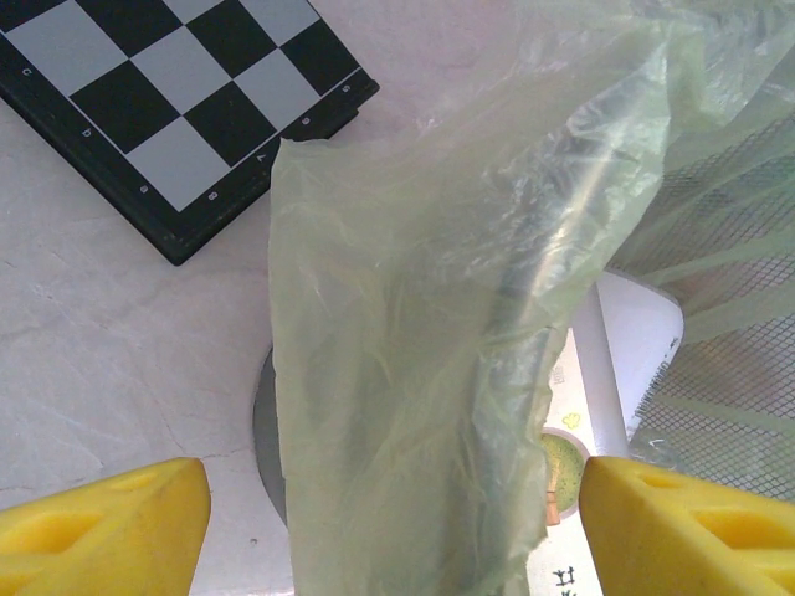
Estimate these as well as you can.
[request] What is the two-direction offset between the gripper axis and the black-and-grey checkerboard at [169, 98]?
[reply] It's 128 mm to the left and 54 mm up in the gripper's frame.
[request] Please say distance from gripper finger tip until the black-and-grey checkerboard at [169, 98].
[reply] I estimate 274 mm.
